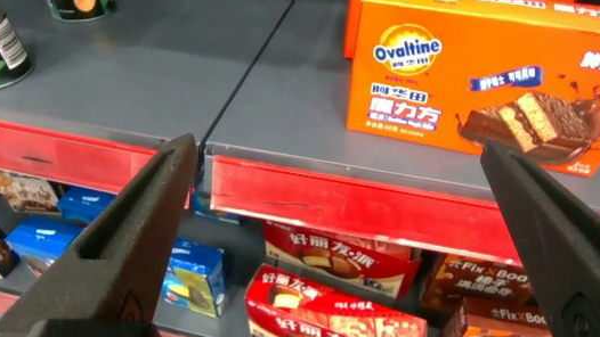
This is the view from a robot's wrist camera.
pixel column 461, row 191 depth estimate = 0.251 m
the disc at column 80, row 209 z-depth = no disc in view
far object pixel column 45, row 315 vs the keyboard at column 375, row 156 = not in the image
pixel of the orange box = column 488, row 68
